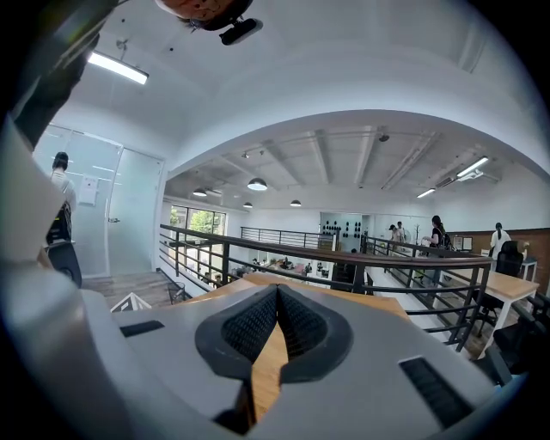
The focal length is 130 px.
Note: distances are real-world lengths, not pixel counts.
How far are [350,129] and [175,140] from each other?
4047mm

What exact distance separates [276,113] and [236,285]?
1.633 m

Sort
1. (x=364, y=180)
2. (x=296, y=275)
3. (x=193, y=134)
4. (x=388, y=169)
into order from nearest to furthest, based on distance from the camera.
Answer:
1. (x=296, y=275)
2. (x=193, y=134)
3. (x=388, y=169)
4. (x=364, y=180)

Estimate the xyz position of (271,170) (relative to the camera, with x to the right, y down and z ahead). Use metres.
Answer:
(-0.254, -2.165, 5.413)

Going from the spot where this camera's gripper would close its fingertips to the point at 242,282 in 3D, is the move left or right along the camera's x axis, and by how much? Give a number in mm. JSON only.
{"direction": "left", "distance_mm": 228}

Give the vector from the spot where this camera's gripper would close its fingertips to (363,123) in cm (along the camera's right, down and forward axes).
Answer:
(82.0, -96.9, 80.6)

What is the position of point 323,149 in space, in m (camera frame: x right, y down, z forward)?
(1.513, -2.352, 3.822)

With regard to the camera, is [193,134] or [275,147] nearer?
[193,134]

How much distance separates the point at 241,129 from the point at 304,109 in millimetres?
785

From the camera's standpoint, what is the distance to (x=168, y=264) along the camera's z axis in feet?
7.659

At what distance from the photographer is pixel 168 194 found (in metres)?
4.443

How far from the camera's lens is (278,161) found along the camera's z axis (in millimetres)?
4479

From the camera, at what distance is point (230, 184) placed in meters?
6.307

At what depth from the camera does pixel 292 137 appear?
3.071 meters

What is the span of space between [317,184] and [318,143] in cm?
317.9

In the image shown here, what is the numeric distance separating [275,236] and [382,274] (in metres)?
5.497

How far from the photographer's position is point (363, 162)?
377.3cm

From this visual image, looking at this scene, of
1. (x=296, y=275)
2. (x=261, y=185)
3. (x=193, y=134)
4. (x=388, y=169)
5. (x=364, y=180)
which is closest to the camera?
(x=296, y=275)

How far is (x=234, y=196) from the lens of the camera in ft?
22.026

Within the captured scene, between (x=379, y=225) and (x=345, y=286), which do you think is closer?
(x=345, y=286)

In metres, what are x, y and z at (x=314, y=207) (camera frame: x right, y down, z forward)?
(1.962, -0.663, 6.637)

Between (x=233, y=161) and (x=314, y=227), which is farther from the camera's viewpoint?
(x=314, y=227)

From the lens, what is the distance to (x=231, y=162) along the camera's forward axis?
430.4cm

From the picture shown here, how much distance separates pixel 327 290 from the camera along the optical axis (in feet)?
2.554

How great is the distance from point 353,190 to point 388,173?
196.3 centimetres

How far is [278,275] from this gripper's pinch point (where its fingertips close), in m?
0.984

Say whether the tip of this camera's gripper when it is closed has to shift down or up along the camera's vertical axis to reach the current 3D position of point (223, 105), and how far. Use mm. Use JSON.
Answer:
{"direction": "up", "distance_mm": 2043}
